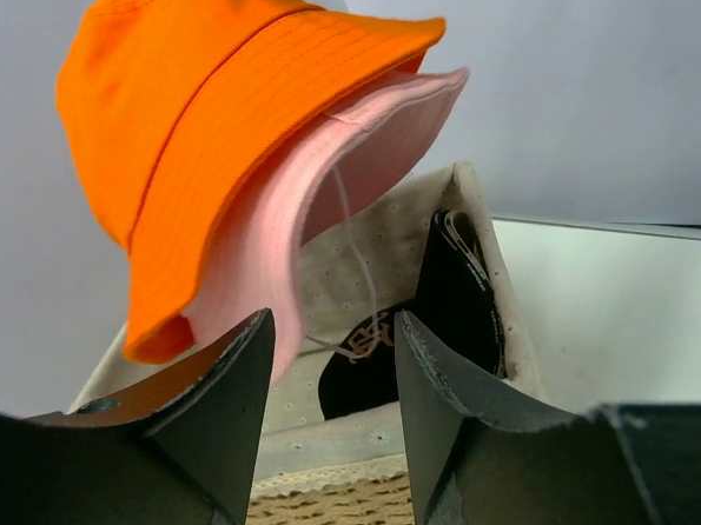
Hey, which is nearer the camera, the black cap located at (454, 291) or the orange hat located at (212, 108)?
That would be the orange hat.
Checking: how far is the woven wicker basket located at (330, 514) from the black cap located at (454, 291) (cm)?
Best guess: 17.1 cm.
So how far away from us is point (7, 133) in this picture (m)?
Looks like 0.411 m.
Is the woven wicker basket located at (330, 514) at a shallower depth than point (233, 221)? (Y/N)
N
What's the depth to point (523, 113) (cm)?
Close to 57.4 cm.
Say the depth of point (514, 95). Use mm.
Maybe 566 mm.
